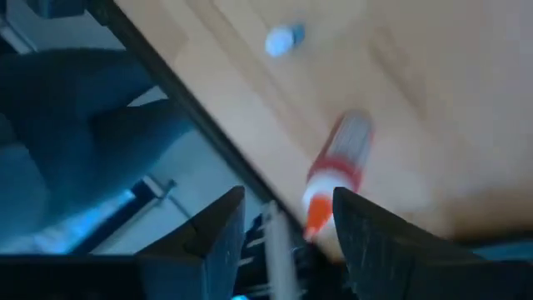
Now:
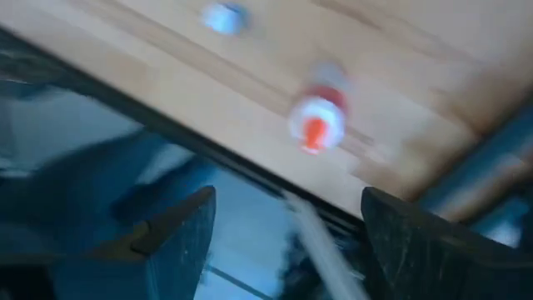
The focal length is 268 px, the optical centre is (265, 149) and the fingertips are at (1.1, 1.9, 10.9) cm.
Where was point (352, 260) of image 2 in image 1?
[300, 274]
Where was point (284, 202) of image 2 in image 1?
[263, 206]
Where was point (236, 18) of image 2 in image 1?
[291, 44]
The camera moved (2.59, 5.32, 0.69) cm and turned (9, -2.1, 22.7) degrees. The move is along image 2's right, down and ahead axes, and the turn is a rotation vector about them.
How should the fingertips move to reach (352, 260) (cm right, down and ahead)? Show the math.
In image 1: (300, 274)
Lens distortion: small
With the camera's turn undone = (300, 274) rotated by (-9, 2.1, -22.7) degrees = (372, 302)
Parallax in y = 302 - 260 = 42 px
Pixels from centre = 302 - 149 = 153 px
Depth = (focal length * move down - pixels from centre * move ahead) / parallax = (268 * 5.32 - 153 * 0.69) / 42 = (1425.76 - 105.57) / 42 = 1320.19 / 42 = 31.4 cm
Right of the camera = (x - centre x) * depth / focal length = (352 - 265) * 31.4 / 268 = 10.2 cm
Down from the camera = (y - centre y) * depth / focal length = (260 - 149) * 31.4 / 268 = 13.0 cm
From the fingertips = (right, down, depth) - fingertips = (10.2, 13.0, 31.4) - (1.1, 1.9, 10.9) = (9.1, 11.1, 20.5) cm
Between the fingers? no
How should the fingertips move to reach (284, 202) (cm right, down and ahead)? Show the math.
In image 1: (263, 206)
Lens distortion: small
With the camera's turn undone = (263, 206) rotated by (-9, 2.1, -22.7) degrees = (304, 245)
Parallax in y = 245 - 202 = 43 px
Pixels from centre = 245 - 149 = 96 px
Depth = (focal length * move down - pixels from centre * move ahead) / parallax = (268 * 5.32 - 96 * 0.69) / 43 = (1425.76 - 66.24) / 43 = 1359.52 / 43 = 31.6 cm
Right of the camera = (x - centre x) * depth / focal length = (284 - 265) * 31.6 / 268 = 2.2 cm
Down from the camera = (y - centre y) * depth / focal length = (202 - 149) * 31.6 / 268 = 6.2 cm
From the fingertips = (right, down, depth) - fingertips = (2.2, 6.2, 31.6) - (1.1, 1.9, 10.9) = (1.1, 4.3, 20.7) cm
Between the fingers? no
